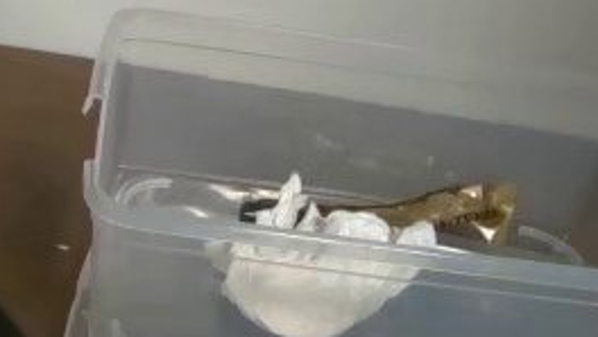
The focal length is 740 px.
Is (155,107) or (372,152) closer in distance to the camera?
(155,107)

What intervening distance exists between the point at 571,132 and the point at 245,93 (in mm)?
197

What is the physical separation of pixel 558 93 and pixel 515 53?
7.54 inches

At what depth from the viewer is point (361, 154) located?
0.466 m

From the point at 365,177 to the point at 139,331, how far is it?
209mm

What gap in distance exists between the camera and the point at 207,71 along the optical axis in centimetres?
41.7

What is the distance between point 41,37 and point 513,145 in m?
0.371

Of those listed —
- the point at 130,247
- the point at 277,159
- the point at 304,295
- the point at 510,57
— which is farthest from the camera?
the point at 510,57

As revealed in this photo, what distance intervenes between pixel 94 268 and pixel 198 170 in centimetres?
17.2

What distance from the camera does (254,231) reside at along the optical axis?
264 mm

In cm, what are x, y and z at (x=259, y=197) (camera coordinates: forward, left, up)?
(40.6, 2.3, -1.6)

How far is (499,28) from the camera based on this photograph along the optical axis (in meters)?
0.640

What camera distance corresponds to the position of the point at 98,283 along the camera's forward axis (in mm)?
283

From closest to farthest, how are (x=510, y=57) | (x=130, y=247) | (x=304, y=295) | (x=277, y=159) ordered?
1. (x=130, y=247)
2. (x=304, y=295)
3. (x=277, y=159)
4. (x=510, y=57)

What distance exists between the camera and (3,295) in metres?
0.342

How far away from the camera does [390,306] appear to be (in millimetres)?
299

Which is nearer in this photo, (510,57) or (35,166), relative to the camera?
(35,166)

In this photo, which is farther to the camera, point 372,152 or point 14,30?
point 14,30

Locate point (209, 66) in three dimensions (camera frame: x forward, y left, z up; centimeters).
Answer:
(41.6, 5.1, 5.8)

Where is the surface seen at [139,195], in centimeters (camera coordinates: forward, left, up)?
(41.7, 9.2, -1.6)

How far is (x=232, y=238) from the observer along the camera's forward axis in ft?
0.856

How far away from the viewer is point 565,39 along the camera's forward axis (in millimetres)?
651

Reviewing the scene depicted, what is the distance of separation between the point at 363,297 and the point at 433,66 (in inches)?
7.80
